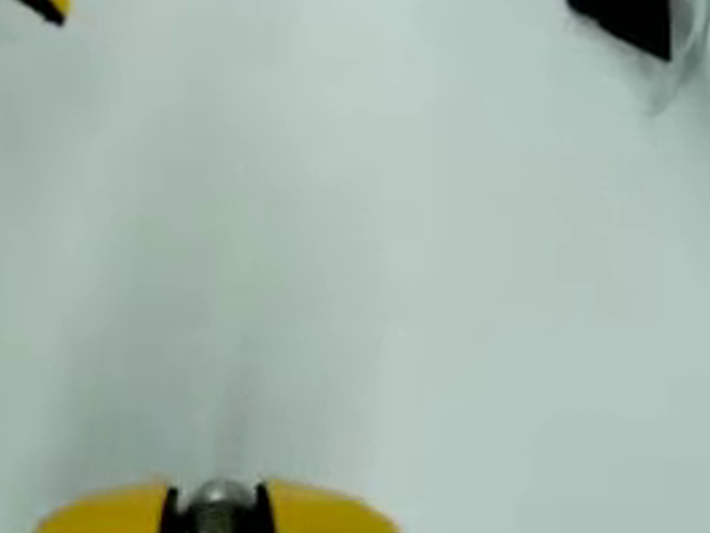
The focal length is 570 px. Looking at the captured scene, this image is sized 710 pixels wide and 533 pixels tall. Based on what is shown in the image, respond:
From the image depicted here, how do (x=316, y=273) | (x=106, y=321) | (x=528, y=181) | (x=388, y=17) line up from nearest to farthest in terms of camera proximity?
(x=106, y=321), (x=316, y=273), (x=528, y=181), (x=388, y=17)

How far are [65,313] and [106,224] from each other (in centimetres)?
3.5

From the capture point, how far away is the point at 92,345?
169mm

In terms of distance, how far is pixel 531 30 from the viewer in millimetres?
266

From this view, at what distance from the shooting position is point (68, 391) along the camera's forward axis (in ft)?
0.53

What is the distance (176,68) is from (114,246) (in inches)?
3.27

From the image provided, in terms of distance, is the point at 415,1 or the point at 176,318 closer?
the point at 176,318

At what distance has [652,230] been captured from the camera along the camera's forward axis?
233 millimetres

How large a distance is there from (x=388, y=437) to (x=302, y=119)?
0.12 m

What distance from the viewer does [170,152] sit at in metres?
0.20

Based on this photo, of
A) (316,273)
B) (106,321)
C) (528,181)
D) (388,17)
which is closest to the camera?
(106,321)

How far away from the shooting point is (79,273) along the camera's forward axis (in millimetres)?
176

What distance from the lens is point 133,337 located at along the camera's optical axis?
0.17 meters

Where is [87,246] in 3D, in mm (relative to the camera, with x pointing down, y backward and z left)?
(-6, -180, 92)

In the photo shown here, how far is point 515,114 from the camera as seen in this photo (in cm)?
24.0

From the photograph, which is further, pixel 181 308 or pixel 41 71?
pixel 41 71

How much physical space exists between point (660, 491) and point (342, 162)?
0.603 ft

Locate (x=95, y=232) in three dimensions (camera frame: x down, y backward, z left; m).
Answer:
(-0.011, -0.183, 0.090)

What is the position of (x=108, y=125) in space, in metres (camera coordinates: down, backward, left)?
(-0.055, -0.199, 0.094)

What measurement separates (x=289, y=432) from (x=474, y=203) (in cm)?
11.0

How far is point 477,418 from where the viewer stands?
18.7cm

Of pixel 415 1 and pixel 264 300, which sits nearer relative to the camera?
pixel 264 300

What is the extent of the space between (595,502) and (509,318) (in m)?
0.08
